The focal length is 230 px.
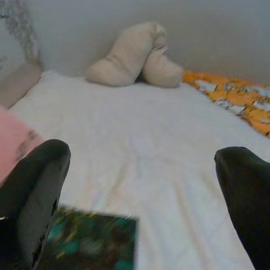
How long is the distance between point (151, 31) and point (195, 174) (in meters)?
0.831

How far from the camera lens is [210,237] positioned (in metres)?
0.339

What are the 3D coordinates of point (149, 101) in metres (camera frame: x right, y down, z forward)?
(0.058, -0.131, 0.906)

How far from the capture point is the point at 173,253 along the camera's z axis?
0.306 meters

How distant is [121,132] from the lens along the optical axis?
2.071 feet

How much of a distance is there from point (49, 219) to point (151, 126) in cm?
62.0

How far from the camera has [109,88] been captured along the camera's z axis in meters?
1.009

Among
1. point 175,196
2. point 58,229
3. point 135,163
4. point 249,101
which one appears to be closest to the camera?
point 58,229

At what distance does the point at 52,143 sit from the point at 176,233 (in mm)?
295

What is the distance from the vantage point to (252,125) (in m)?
0.788

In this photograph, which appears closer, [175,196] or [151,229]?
[151,229]

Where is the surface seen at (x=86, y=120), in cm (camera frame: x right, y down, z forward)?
(-14.7, -4.4, 68.6)

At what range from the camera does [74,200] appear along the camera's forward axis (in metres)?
0.365

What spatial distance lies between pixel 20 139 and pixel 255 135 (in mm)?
659

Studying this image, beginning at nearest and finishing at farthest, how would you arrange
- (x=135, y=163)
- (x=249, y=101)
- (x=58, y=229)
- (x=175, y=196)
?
(x=58, y=229) → (x=175, y=196) → (x=135, y=163) → (x=249, y=101)

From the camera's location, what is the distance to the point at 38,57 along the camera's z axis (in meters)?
1.149

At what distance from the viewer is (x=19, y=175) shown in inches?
2.63

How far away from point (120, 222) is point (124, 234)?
2.2 cm

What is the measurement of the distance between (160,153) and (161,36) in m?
0.766

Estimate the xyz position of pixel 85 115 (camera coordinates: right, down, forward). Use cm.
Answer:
(-15.6, -6.1, 71.8)

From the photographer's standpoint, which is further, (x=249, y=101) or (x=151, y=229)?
(x=249, y=101)

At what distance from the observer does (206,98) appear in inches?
40.82

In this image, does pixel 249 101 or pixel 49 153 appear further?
pixel 249 101
